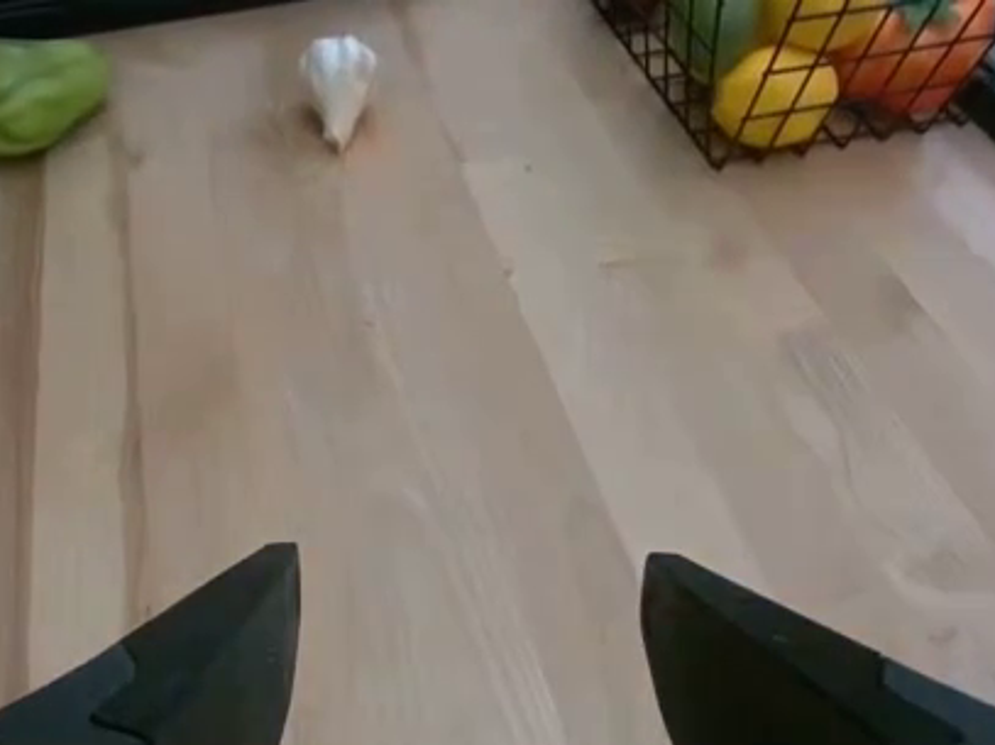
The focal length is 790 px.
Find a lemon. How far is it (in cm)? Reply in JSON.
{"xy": [795, 98], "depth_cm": 41.4}
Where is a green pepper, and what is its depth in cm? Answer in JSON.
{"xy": [18, 89], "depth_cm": 43.2}
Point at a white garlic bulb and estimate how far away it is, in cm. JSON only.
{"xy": [338, 62], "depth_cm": 45.2}
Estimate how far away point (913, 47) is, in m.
0.411
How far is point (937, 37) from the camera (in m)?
0.412
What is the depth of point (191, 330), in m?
0.390
